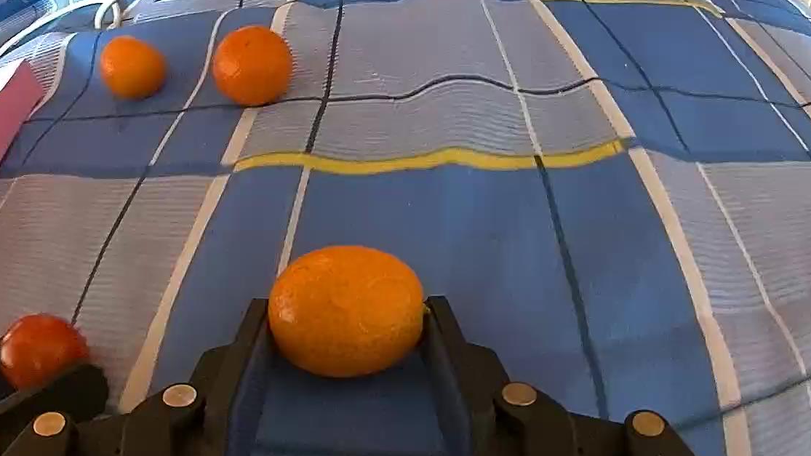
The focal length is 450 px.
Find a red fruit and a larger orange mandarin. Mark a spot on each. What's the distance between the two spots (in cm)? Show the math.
Red fruit: at (41, 349), depth ≈ 10.3 cm
Larger orange mandarin: at (346, 310), depth ≈ 10.0 cm
Offset across the image ≈ 9.1 cm
Depth offset = 10.3 − 10.0 = 0.3 cm
Distance = √(offset across the image² + depth offset²) = √(9.1² + 0.3²) = 9.1 cm
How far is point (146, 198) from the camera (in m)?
0.18
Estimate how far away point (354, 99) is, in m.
0.20
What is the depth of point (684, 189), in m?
0.14
